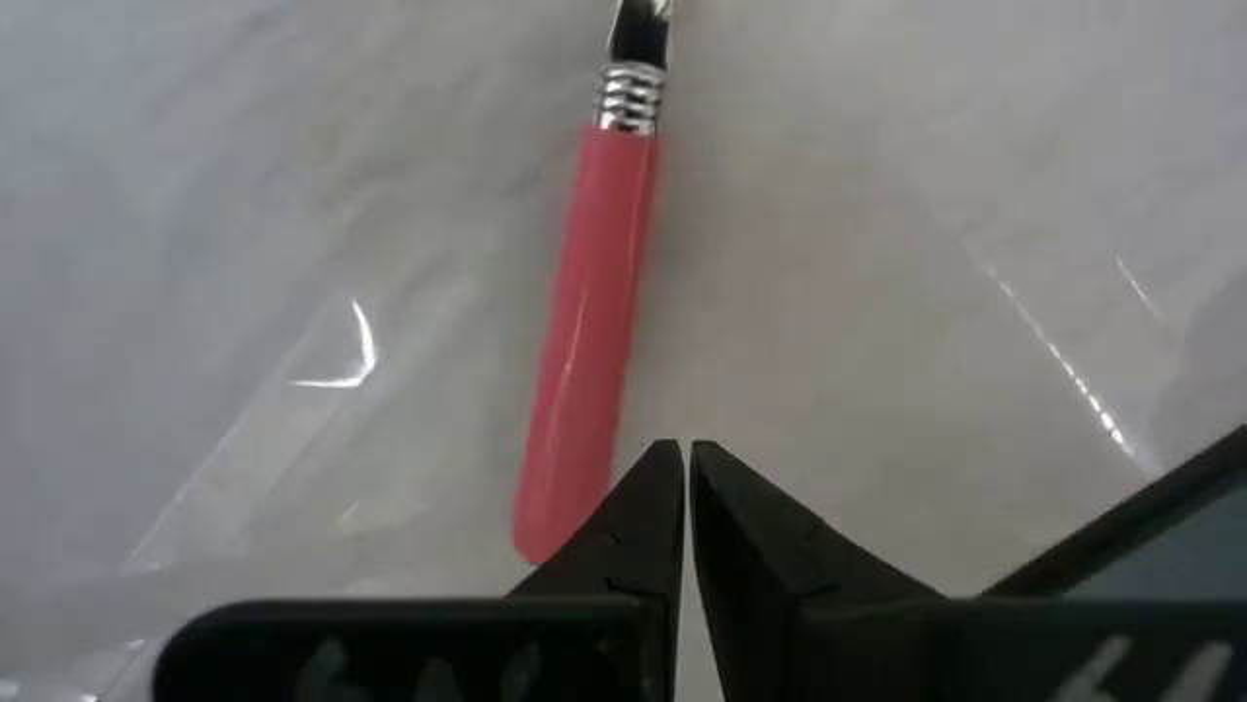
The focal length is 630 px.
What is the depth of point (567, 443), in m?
0.13
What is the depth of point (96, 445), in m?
0.13
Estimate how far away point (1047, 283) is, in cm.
14.8
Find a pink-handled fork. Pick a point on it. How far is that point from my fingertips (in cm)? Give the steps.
Where the fingertips would meet: pixel (687, 467), depth: about 11.0 cm
Pink-handled fork: pixel (587, 293), depth: about 11.9 cm
Forward = object depth - fingertip depth = 11.9 - 11.0 = 0.9 cm
Right of the fingertips: about -1.8 cm
Down from the fingertips: about -3.1 cm
Distance = sqrt(forward^2 + right^2 + down^2) = sqrt(0.9^2 + (-1.8)^2 + (-3.1)^2) = 3.7 cm
